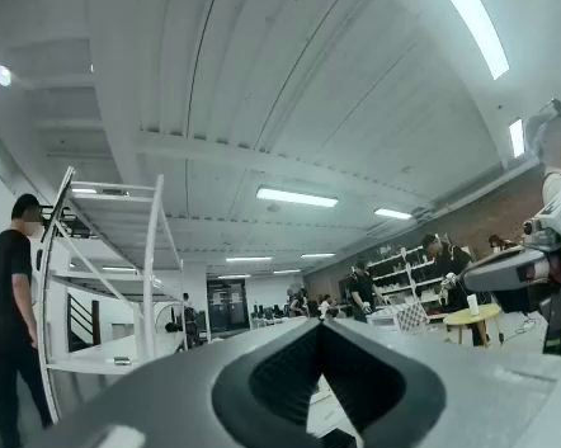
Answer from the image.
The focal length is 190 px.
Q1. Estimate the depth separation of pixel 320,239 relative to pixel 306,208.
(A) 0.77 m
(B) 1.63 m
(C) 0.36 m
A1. B

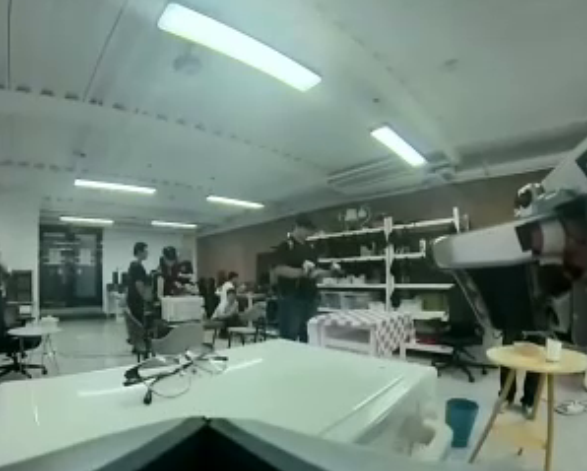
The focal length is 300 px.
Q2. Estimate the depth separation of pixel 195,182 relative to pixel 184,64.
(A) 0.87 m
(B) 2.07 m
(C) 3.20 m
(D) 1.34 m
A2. C

